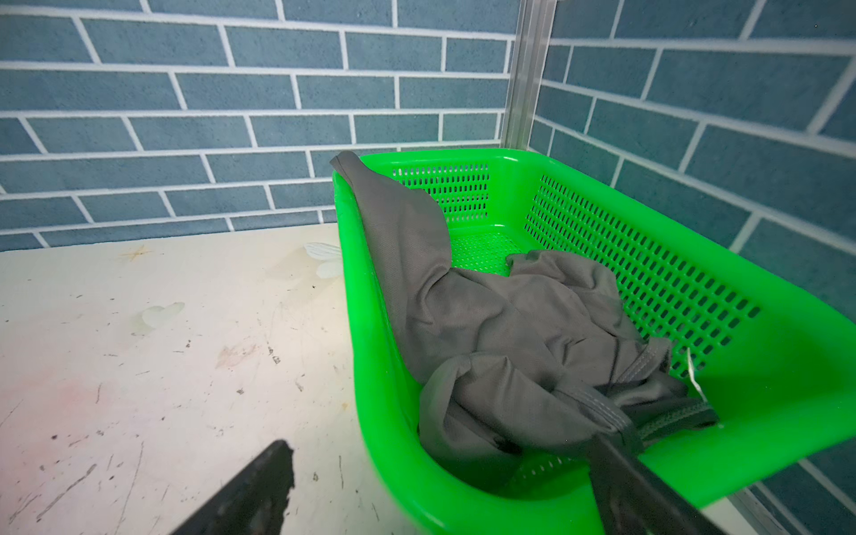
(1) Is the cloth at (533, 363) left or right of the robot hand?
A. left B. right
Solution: B.
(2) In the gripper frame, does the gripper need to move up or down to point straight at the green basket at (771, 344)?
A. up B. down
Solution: B.
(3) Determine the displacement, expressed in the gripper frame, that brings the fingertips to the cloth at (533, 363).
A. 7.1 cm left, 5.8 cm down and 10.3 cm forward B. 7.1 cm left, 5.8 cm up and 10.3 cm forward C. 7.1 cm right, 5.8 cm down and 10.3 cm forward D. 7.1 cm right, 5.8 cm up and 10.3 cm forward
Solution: C.
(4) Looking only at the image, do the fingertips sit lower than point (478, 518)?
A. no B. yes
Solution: A.
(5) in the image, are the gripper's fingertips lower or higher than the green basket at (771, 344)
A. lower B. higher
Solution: A.
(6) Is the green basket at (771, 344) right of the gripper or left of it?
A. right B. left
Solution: A.
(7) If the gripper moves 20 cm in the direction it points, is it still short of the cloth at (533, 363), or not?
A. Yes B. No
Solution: B.
